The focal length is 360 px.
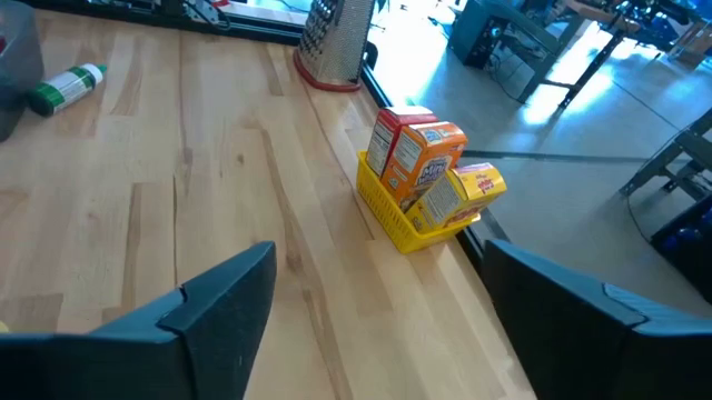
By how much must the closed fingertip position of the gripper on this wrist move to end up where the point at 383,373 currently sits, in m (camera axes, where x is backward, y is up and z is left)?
(-0.239, -0.153, -0.018)

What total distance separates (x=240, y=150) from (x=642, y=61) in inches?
257.90

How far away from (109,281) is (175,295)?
1.078 feet

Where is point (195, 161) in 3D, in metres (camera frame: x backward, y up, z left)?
(-0.467, 0.045, 0.204)

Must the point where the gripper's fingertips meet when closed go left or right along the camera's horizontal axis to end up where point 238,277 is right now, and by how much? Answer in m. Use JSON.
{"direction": "left", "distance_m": 0.036}

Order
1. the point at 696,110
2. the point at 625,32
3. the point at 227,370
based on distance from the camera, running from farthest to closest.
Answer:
the point at 696,110 → the point at 625,32 → the point at 227,370

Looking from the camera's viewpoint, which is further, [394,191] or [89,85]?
[89,85]

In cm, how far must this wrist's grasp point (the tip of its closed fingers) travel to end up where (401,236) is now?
34.5

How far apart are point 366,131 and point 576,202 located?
86.32 inches

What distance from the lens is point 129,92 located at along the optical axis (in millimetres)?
522

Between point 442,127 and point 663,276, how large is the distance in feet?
7.81

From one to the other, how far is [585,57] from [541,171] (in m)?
2.12

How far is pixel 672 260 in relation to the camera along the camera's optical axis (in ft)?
7.04

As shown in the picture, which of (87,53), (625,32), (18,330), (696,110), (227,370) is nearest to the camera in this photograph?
(227,370)

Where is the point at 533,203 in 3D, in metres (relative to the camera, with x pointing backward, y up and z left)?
(-2.158, -0.043, -1.077)

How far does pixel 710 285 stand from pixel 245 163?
8.753ft

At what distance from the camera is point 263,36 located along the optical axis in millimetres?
747

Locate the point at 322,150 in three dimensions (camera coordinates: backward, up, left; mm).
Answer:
(-559, 71, 48)

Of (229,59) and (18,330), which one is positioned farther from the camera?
(229,59)

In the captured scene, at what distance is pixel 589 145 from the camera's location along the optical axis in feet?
9.66

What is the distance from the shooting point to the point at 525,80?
10.370 ft

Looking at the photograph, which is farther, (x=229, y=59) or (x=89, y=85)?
(x=229, y=59)

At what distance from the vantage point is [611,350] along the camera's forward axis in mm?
62

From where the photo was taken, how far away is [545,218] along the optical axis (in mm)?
2094

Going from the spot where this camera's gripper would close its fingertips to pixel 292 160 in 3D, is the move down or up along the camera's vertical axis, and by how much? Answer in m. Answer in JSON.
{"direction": "up", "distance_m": 0.070}

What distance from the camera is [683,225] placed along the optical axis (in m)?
2.08

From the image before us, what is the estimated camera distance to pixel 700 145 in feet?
6.88
